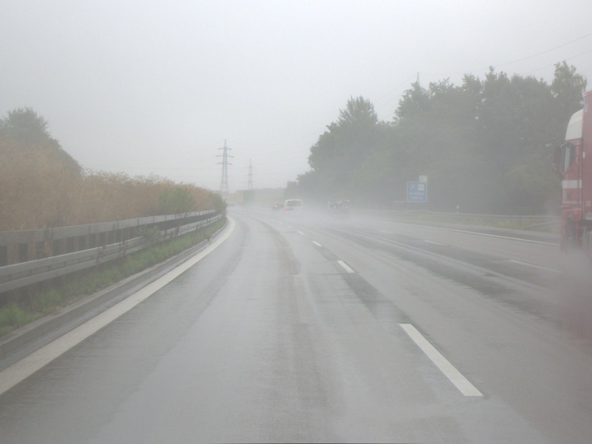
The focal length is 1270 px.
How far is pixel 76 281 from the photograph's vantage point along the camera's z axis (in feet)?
67.7

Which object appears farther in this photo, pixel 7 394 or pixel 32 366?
pixel 32 366

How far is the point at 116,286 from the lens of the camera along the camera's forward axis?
21.2 m

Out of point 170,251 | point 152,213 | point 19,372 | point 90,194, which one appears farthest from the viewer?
point 152,213

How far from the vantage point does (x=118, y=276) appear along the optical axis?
77.9ft

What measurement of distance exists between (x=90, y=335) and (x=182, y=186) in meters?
32.2

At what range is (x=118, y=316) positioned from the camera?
55.9 ft

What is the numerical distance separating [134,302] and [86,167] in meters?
6.20

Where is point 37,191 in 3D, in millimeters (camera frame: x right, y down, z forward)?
(-3972, -472, 19545)

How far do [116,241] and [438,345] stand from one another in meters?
9.16

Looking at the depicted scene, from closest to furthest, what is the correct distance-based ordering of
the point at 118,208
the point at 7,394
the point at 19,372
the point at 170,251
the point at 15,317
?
the point at 7,394 < the point at 19,372 < the point at 15,317 < the point at 118,208 < the point at 170,251

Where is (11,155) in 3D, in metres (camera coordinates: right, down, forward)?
(-4.41, -1.03, 19.65)

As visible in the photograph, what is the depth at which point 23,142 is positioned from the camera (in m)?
19.9

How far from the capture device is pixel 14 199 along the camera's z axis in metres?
18.4

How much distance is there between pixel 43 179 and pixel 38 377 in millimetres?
10389

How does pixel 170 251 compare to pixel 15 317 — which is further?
pixel 170 251

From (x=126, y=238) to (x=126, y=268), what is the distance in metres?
1.14

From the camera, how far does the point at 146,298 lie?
2019 centimetres

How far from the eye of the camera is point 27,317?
15140 mm

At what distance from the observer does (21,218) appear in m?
17.7

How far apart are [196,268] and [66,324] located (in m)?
14.3

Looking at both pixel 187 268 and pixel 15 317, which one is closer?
pixel 15 317

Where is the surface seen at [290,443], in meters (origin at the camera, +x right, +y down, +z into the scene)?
(-0.04, 1.41, 8.12)
